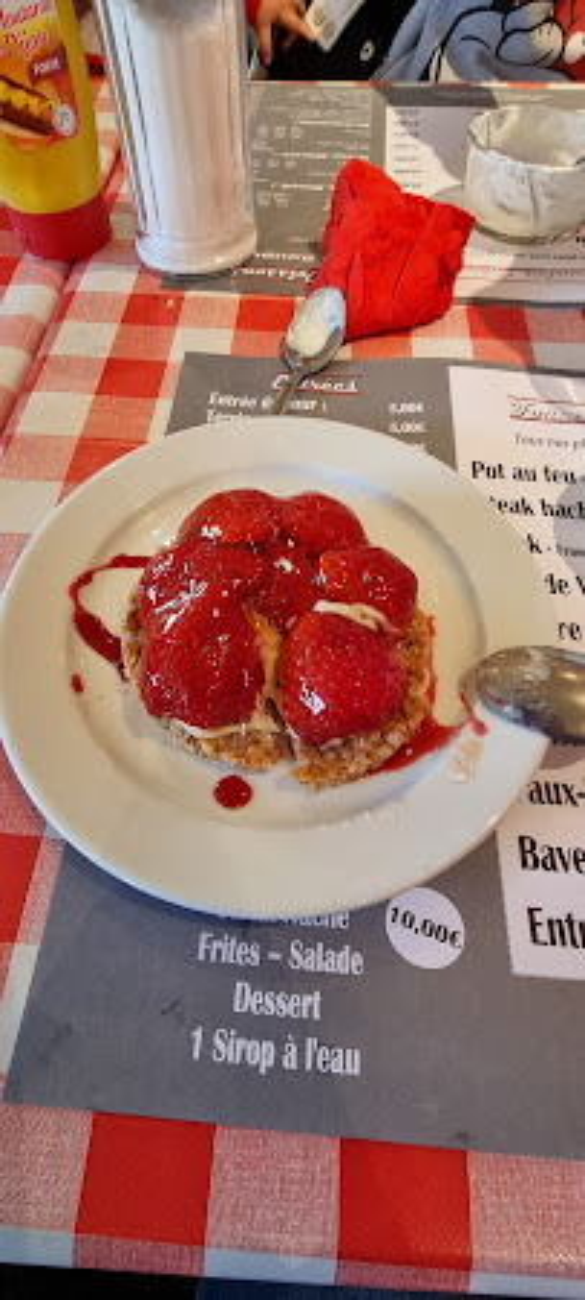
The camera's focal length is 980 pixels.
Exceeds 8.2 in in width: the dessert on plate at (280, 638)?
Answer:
no
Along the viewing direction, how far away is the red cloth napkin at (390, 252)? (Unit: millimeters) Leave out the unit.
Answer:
493
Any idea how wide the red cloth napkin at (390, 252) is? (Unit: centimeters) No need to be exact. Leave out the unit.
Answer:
8
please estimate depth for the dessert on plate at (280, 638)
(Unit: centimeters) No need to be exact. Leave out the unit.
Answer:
34
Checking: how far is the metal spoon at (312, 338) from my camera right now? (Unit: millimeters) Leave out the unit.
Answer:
473
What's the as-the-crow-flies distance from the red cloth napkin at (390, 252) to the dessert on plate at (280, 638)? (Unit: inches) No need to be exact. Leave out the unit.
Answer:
10
